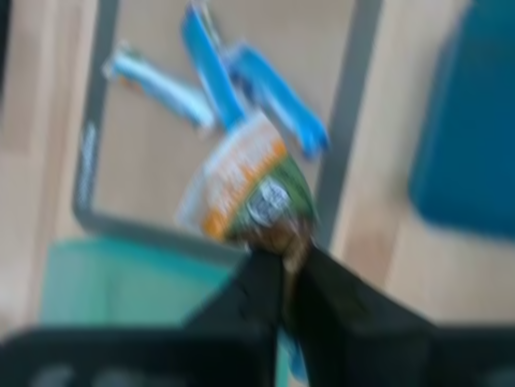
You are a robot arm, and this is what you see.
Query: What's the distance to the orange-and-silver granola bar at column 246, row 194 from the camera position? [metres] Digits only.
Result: 0.088
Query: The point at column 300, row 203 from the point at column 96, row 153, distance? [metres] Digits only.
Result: 0.371
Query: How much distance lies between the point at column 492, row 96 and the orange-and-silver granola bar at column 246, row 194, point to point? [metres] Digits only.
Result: 0.328
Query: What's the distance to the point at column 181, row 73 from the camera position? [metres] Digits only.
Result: 0.372
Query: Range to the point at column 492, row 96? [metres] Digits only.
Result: 0.316
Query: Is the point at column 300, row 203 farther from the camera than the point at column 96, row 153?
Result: no
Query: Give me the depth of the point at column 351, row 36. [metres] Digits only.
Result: 0.336
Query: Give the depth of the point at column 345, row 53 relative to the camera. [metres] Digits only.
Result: 0.338
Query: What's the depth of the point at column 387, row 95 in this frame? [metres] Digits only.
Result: 0.335
